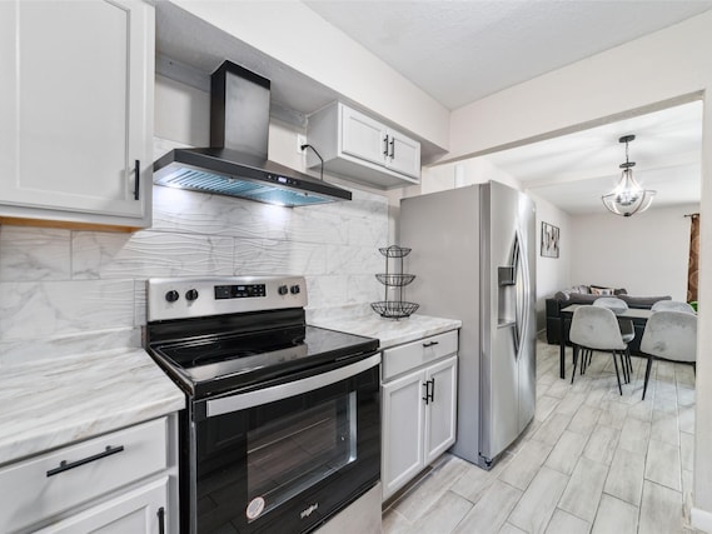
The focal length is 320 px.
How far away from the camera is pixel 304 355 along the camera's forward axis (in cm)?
120

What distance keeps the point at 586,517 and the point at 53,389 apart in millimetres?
2329

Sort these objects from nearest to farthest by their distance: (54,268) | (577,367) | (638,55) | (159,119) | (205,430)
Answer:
1. (205,430)
2. (54,268)
3. (159,119)
4. (638,55)
5. (577,367)

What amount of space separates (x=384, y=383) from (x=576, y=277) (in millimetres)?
8005

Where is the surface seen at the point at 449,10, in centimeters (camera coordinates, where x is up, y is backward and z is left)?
(126, -158, -46)

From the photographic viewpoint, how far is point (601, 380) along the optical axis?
347 centimetres

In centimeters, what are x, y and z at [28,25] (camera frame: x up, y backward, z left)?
(69, -94, 94)

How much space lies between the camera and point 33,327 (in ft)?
3.80

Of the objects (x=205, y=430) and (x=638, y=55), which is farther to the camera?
(x=638, y=55)

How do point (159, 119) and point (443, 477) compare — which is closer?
point (159, 119)

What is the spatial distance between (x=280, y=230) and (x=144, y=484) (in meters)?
1.26

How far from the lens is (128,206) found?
1.11 metres

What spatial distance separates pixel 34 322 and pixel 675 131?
506 centimetres

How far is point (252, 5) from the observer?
4.56ft

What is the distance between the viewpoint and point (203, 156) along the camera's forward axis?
112 cm

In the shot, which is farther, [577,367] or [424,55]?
[577,367]

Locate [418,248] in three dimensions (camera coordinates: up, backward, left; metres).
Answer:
(0.14, -2.33, -0.45)

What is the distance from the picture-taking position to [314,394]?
1.20 meters

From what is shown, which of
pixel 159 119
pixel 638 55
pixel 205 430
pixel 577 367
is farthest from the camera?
pixel 577 367

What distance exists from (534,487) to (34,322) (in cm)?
250

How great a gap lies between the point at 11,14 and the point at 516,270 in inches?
97.9

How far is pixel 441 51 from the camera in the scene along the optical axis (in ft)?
6.16

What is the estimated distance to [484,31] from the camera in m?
1.71
